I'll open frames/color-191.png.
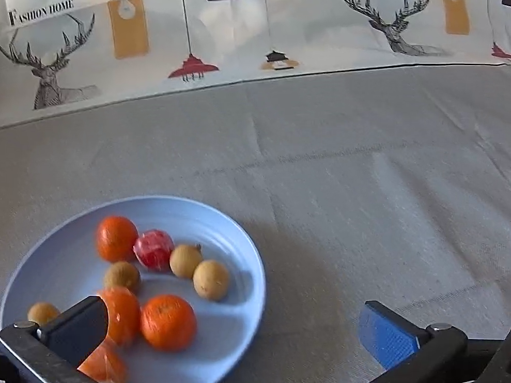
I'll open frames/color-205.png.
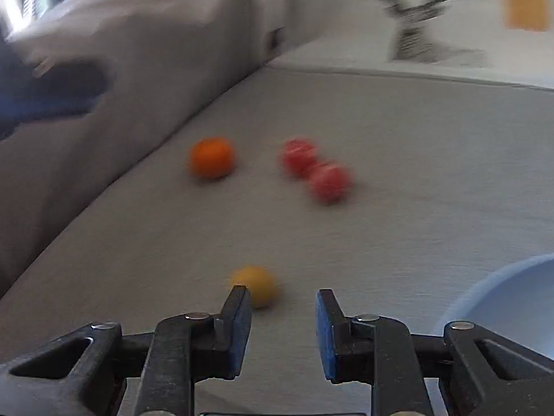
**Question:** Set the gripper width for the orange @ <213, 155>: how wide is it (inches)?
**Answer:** 1.6

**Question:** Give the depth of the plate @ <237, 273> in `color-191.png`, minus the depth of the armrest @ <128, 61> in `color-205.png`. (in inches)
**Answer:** -2.8

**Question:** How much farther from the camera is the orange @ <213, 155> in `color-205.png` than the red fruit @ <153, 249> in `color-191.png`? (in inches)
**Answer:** 3.3

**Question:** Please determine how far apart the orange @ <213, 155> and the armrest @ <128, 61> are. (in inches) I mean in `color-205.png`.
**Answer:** 4.6

